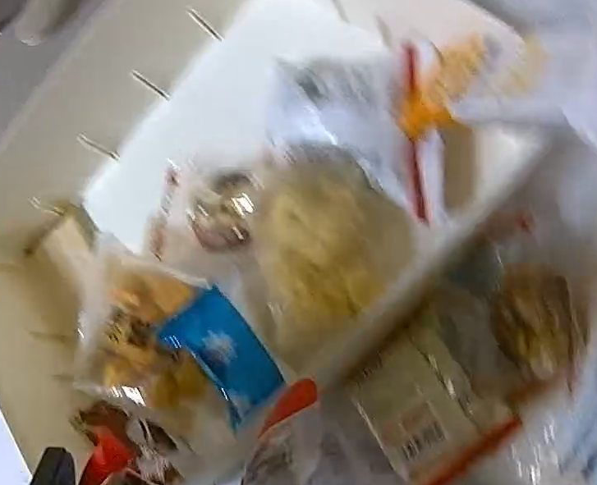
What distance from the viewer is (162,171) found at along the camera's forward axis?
33.8 centimetres

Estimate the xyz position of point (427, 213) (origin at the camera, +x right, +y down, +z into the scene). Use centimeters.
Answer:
(6.3, -1.5, 23.9)

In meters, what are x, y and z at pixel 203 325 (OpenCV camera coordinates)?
(-0.045, 0.039, 0.232)

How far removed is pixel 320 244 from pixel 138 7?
0.193 meters

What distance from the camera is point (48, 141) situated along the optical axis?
307mm

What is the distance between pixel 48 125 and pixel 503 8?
30.7 centimetres

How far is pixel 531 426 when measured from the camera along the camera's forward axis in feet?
0.688

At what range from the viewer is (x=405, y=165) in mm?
234

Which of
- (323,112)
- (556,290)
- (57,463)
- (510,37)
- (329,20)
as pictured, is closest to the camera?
(57,463)

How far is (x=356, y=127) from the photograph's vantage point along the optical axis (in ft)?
0.757

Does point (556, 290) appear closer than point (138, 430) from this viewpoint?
Yes

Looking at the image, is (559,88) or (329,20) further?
(329,20)

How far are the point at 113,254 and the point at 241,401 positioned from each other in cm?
12.0

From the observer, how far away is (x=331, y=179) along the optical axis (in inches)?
9.61

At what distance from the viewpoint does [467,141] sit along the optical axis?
0.236m

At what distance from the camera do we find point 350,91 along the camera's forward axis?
0.236 meters

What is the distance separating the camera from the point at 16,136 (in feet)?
0.938

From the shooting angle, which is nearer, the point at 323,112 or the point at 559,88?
the point at 559,88

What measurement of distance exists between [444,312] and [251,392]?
0.106 m

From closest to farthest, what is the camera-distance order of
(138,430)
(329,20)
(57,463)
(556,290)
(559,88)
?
(57,463)
(559,88)
(556,290)
(138,430)
(329,20)

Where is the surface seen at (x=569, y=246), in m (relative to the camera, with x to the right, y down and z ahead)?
(0.146, -0.004, 0.242)

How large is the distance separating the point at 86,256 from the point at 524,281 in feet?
0.910

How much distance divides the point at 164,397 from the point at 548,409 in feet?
0.648
